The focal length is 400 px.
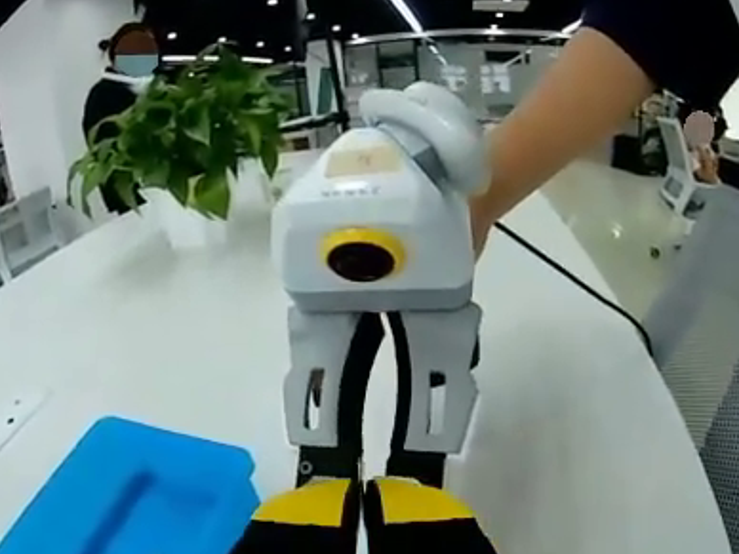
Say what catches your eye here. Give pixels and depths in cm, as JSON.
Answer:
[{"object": "potted plant", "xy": [189, 126], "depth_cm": 49.3}, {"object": "blue container", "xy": [67, 535], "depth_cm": 15.0}]

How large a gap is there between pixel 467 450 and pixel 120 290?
1.771ft

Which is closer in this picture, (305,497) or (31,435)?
(305,497)

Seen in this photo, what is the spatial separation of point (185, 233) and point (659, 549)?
728mm

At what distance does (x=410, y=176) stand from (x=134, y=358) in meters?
0.37

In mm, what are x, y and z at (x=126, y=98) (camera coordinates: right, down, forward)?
(-836, -638, 1113)

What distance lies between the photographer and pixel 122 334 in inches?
16.06

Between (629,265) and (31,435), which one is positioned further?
(629,265)

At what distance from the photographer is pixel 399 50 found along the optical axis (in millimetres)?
5021

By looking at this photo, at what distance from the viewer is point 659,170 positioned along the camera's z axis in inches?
163.56

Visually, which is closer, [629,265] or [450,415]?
[450,415]

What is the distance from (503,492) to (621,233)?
10.596 ft

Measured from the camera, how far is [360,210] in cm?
12.2

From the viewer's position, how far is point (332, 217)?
123 millimetres

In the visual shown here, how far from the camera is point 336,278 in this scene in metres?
0.14

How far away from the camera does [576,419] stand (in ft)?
0.79

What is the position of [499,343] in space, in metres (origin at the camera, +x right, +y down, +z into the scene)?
(0.113, 0.057, 0.331)

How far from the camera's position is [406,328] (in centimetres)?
16.6
